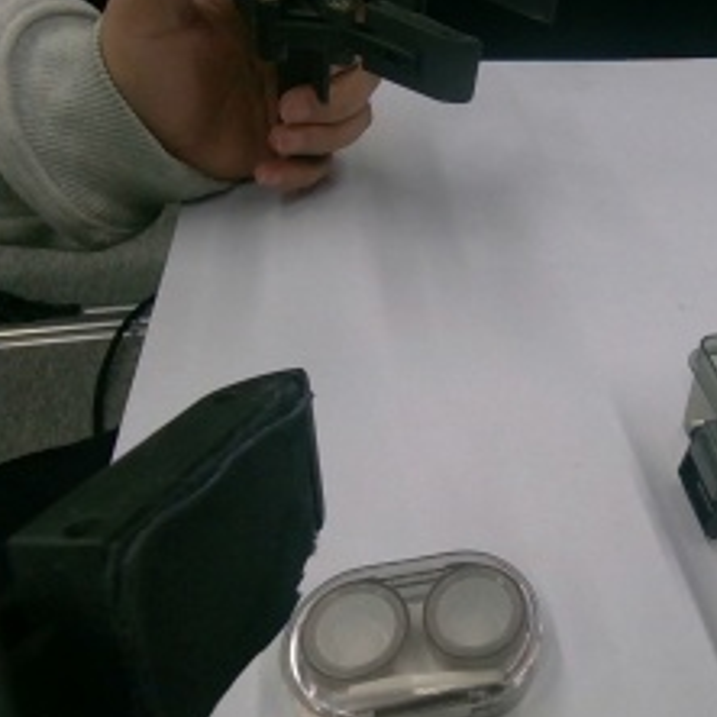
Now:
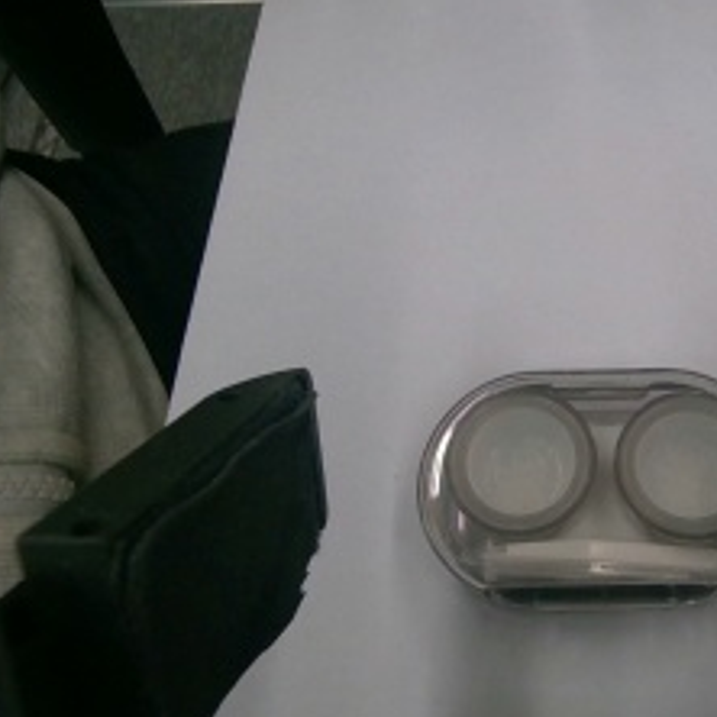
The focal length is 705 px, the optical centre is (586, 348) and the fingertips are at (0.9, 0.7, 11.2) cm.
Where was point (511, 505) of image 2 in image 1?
[351, 659]
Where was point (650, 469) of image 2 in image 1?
[448, 619]
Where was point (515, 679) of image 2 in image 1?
out of view
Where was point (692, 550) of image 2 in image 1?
[482, 670]
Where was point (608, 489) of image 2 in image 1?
[419, 639]
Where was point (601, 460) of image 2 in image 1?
[413, 620]
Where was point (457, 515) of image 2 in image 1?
[311, 675]
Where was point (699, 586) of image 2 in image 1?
[488, 686]
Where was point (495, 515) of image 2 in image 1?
[340, 669]
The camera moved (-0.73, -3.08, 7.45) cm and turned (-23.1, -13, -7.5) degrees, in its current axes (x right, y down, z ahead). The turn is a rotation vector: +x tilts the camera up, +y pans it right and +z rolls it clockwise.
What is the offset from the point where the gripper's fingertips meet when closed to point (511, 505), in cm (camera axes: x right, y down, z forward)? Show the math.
Same point in image 1: (351, 659)
Lens distortion: small
With the camera's turn undone = (351, 659) rotated by (23.1, 13, 7.5) degrees = (515, 331)
Parallax in y = 331 − 505 = -174 px
Pixels from centre = 331 − 348 = -17 px
Depth = (focal length × move down − pixels from centre × move ahead) / parallax = (705 × (-3.08) − (-17) × 7.45) / (-174) = (-2171.4 − (-126.65)) / (-174) = -2044.75 / (-174) = 11.8 cm
Right of the camera = (x − centre x) × depth / focal length = (511 − 586) × 11.8 / 705 = -1.3 cm
Down from the camera = (y − centre y) × depth / focal length = (505 − 348) × 11.8 / 705 = 2.6 cm
Offset = (right, down, depth) − fingertips = (-1.3, 2.6, 11.8) − (0.9, 0.7, 11.2) = (-2.2, 1.9, 0.6) cm
If I closed now, would that point be between the fingertips? no
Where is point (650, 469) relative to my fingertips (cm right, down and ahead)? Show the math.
Same point in image 1: (448, 619)
Lens distortion: small
With the camera's turn undone = (448, 619) rotated by (23.1, 13, 7.5) degrees = (601, 312)
Parallax in y = 312 − 469 = -157 px
Pixels from centre = 312 − 348 = -36 px
Depth = (focal length × move down − pixels from centre × move ahead) / parallax = (705 × (-3.08) − (-36) × 7.45) / (-157) = (-2171.4 − (-268.2)) / (-157) = -1903.2 / (-157) = 12.1 cm
Right of the camera = (x − centre x) × depth / focal length = (650 − 586) × 12.1 / 705 = 1.1 cm
Down from the camera = (y − centre y) × depth / focal length = (469 − 348) × 12.1 / 705 = 2.1 cm
Offset = (right, down, depth) − fingertips = (1.1, 2.1, 12.1) − (0.9, 0.7, 11.2) = (0.2, 1.4, 0.9) cm
If I closed now, would that point be between the fingertips? maybe
